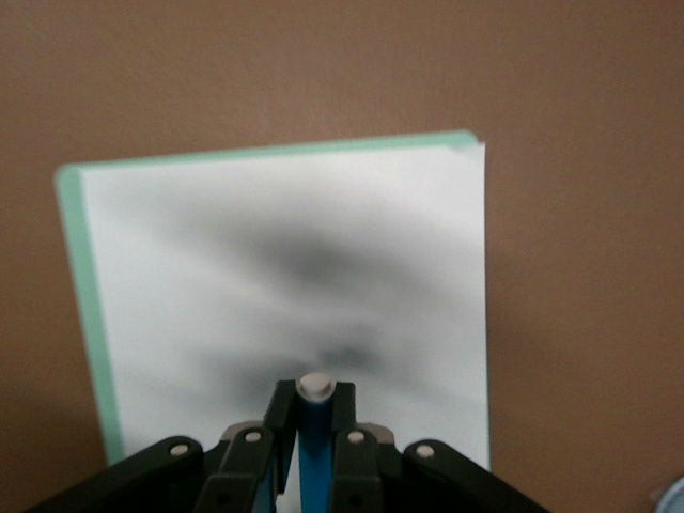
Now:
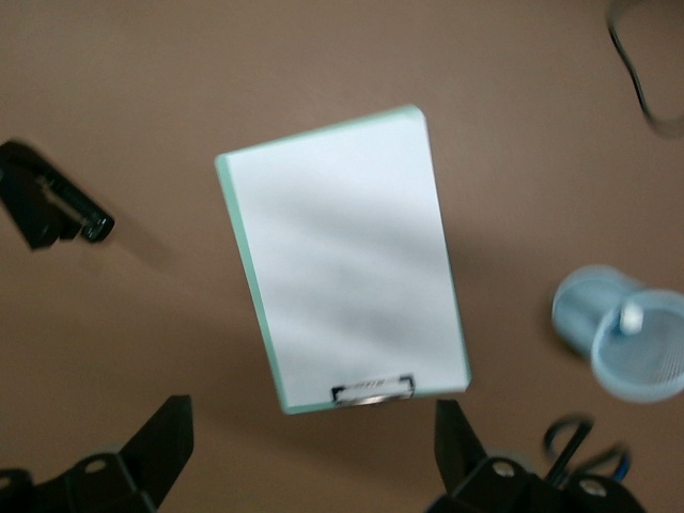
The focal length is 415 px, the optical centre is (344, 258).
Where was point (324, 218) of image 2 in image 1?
[265, 319]
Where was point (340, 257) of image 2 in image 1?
hidden
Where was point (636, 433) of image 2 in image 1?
out of view
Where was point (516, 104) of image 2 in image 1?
[650, 158]
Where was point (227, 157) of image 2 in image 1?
[81, 174]
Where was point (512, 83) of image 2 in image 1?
[649, 120]
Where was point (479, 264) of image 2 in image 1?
[539, 432]
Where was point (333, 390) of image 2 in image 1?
out of view
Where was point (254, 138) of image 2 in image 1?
[144, 144]
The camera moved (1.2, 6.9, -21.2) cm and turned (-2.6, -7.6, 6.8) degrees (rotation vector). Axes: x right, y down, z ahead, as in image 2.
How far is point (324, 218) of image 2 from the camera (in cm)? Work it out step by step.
In image 1: (265, 319)
Lens distortion: small
With the camera's turn undone = (265, 319) rotated by (2.6, 7.6, -6.8) degrees = (328, 305)
Shift in y = 305 - 218 = 87 px
Pixels from centre = 305 - 258 = 47 px
Depth = (focal length × move down - pixels from centre × move ahead) / shift = (415 × 6.9 - 47 × (-21.2)) / 87 = (2863.5 - (-996.4)) / 87 = 3859.9 / 87 = 44.4 cm
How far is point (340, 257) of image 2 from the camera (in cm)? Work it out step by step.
In image 1: hidden, so can't triangulate
Depth by eye ≈ 44.9 cm
